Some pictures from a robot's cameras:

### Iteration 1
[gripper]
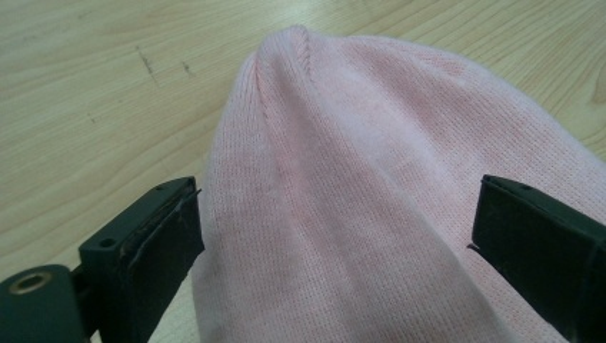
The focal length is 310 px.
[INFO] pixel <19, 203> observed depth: 0.160 m

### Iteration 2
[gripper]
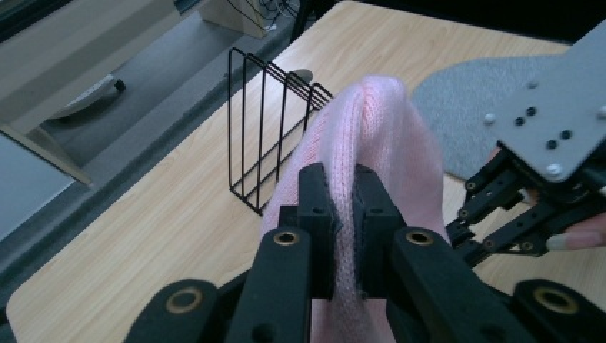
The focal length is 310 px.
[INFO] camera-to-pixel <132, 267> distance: 0.413 m
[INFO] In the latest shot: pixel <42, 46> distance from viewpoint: 1.052 m
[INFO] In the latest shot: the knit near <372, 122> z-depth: 0.113 m

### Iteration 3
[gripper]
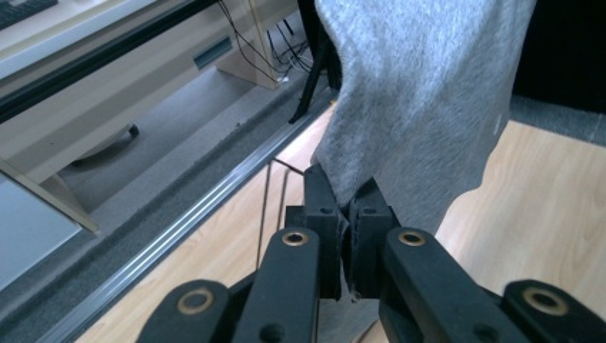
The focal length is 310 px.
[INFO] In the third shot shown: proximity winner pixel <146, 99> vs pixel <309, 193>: pixel <309, 193>

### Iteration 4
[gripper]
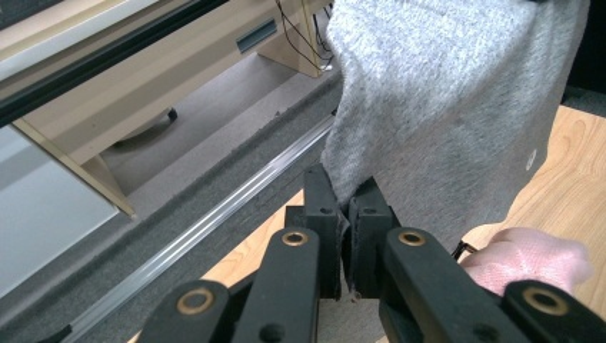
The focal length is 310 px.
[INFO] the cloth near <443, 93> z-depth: 0.113 m
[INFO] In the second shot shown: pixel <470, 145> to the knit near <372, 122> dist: 0.353 m
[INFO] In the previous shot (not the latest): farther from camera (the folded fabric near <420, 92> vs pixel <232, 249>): pixel <232, 249>
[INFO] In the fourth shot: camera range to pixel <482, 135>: 0.157 m
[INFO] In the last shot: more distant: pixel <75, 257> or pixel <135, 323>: pixel <75, 257>
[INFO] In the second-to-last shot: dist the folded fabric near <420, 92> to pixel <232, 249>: 0.440 m
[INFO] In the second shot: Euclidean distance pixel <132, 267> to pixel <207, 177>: 0.158 m
